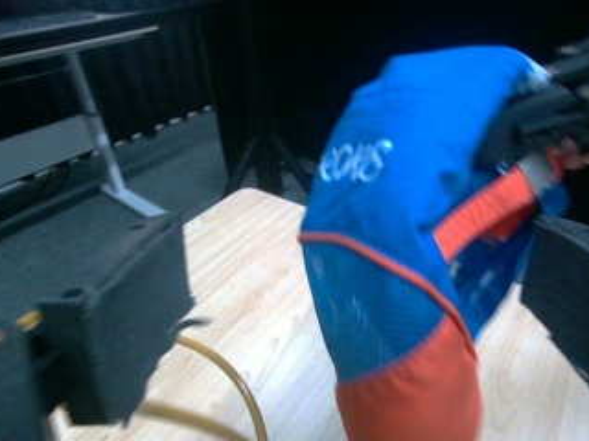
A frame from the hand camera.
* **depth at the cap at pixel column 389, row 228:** 4 inches
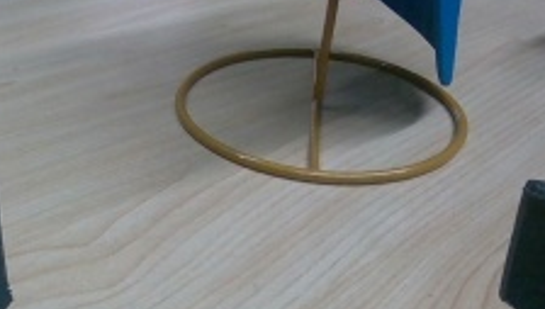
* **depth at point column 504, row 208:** 9 inches
